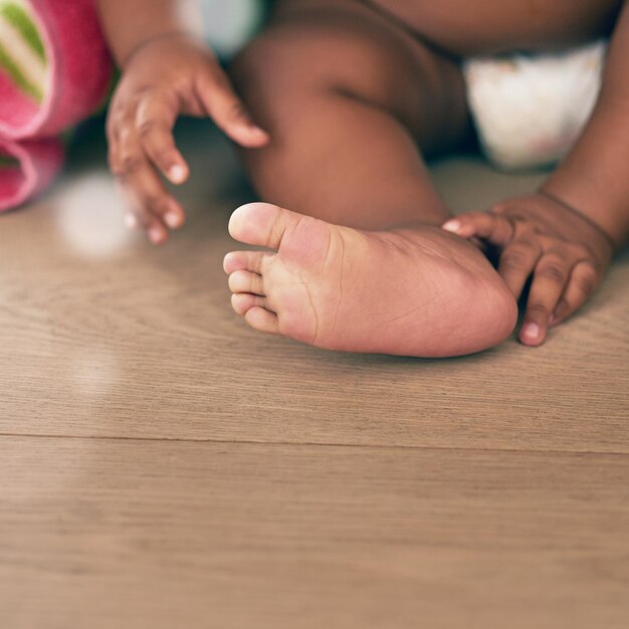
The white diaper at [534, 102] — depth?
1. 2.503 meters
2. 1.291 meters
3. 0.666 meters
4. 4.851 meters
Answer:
3
